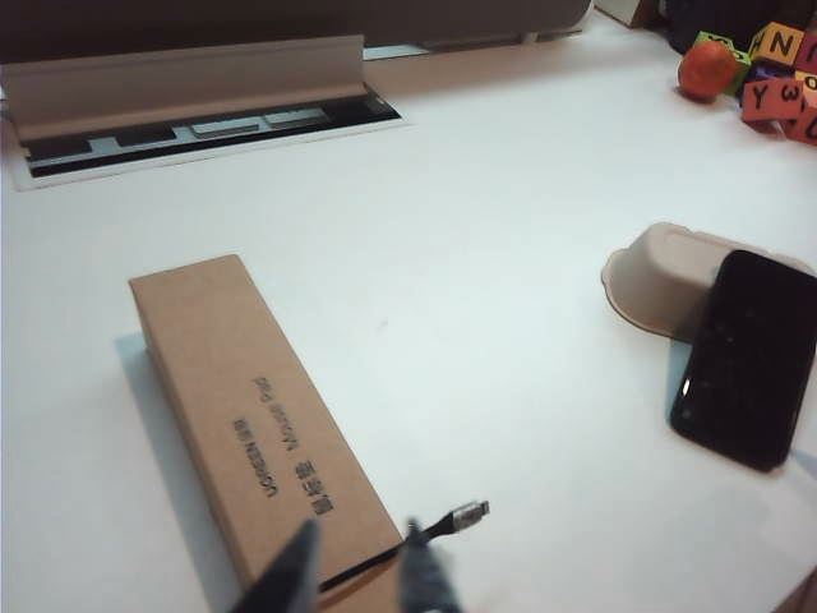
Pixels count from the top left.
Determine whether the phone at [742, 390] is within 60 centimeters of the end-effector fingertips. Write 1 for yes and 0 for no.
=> 1
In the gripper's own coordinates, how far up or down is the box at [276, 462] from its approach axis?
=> down: 12.4 centimeters
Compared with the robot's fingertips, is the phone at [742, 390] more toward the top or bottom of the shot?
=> top
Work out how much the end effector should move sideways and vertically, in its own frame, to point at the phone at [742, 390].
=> right: 24.1 centimeters and down: 17.8 centimeters
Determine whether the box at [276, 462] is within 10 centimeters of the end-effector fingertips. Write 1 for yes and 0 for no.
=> 0
